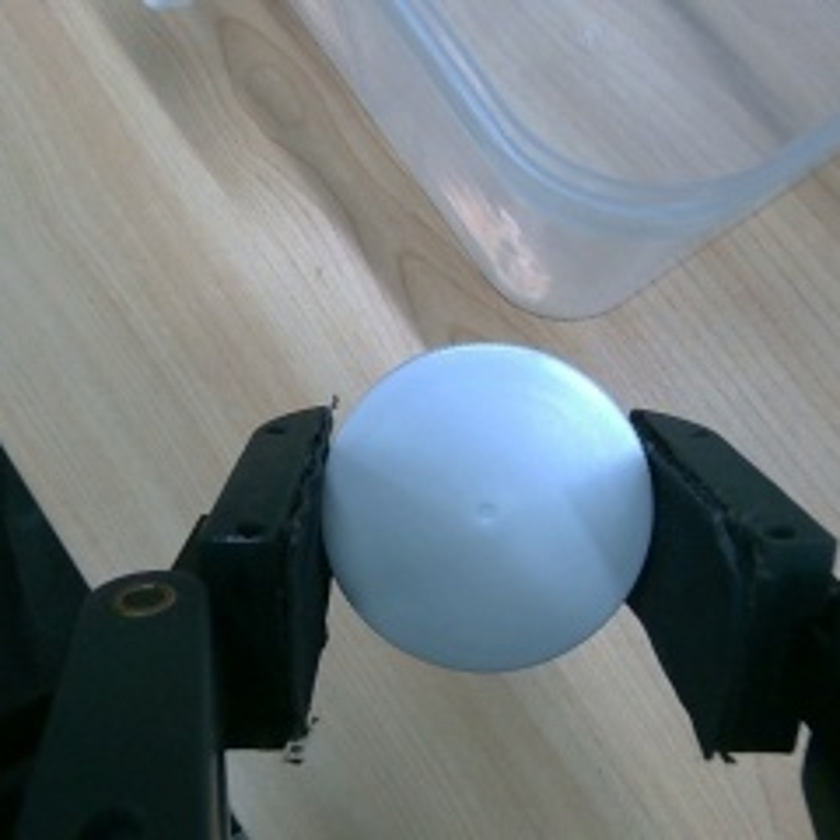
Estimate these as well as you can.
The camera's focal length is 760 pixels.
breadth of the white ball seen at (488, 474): 0.037 m
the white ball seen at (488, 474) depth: 0.085 m
